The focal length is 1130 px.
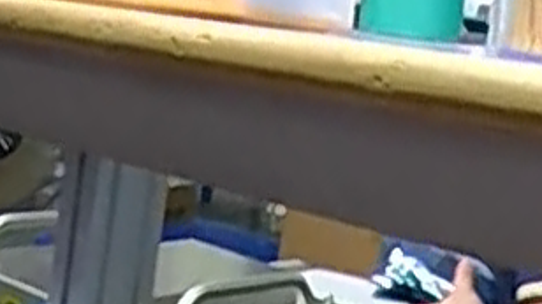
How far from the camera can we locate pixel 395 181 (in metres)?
0.304

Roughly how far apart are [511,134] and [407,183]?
3.8cm

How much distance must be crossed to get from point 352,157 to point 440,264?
1.177 meters

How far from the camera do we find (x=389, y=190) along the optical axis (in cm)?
30.8

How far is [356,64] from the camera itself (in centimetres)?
27.1

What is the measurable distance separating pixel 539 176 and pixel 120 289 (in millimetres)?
621

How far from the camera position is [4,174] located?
2.083 m

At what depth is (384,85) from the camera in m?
0.270

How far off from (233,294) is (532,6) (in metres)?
1.226

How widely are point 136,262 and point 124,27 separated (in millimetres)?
564

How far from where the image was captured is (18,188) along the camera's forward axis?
2.131 metres

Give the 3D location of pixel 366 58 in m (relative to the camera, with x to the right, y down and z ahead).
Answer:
(0.023, -0.022, 0.269)

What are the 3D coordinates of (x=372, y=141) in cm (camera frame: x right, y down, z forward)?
(2.6, -0.3, 29.4)

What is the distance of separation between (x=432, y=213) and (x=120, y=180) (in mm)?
526

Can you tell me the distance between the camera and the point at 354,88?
10.91 inches

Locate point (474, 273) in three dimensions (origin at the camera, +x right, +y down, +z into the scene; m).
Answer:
(0.244, 0.146, 1.397)

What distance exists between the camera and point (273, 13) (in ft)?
1.164

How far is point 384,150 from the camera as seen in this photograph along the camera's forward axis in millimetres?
296
